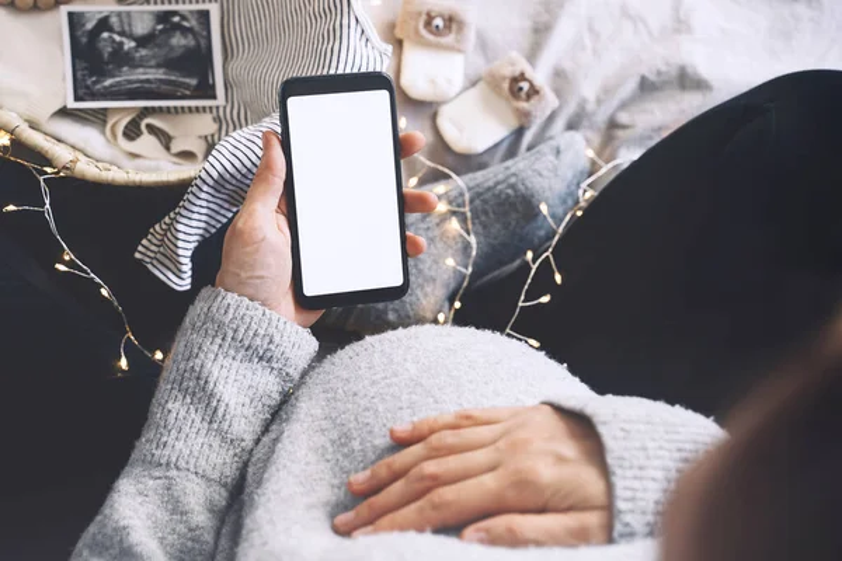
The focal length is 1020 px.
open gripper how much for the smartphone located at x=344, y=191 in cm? 7.2 cm
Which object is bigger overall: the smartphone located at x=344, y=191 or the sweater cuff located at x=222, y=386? the smartphone
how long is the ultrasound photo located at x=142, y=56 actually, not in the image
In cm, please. 12.2 cm
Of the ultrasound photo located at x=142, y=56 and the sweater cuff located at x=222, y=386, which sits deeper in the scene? the ultrasound photo
